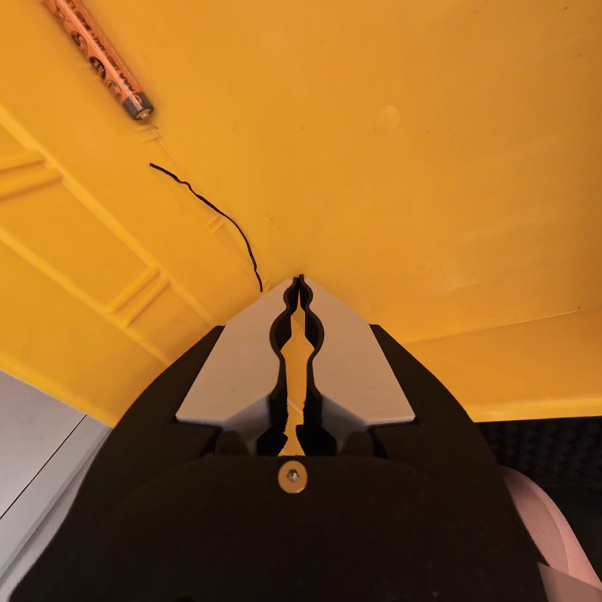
In camera coordinates, the yellow bin seen at (391, 162) has a depth of 11 centimetres.
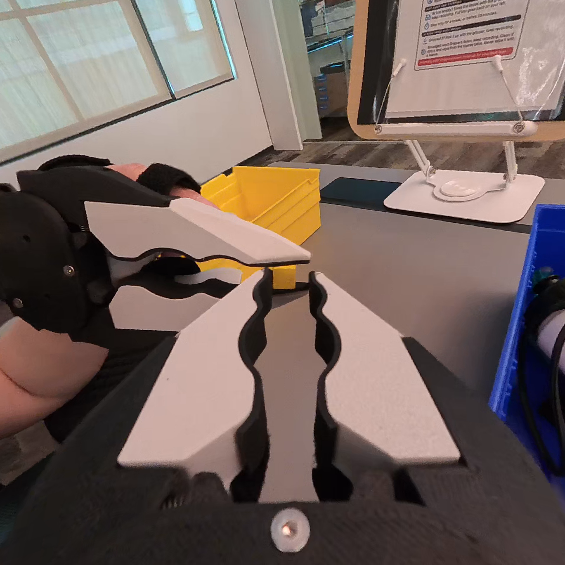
In camera coordinates, the white stand seen at (465, 194) has a depth of 56 centimetres.
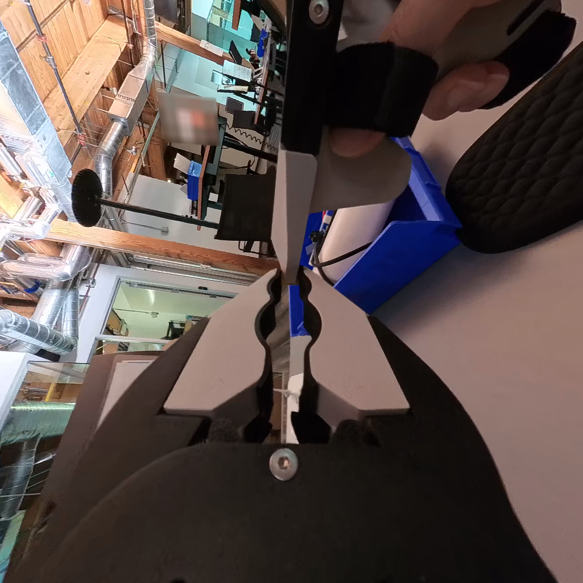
In camera coordinates, the block seen at (289, 280) has a depth of 13 centimetres.
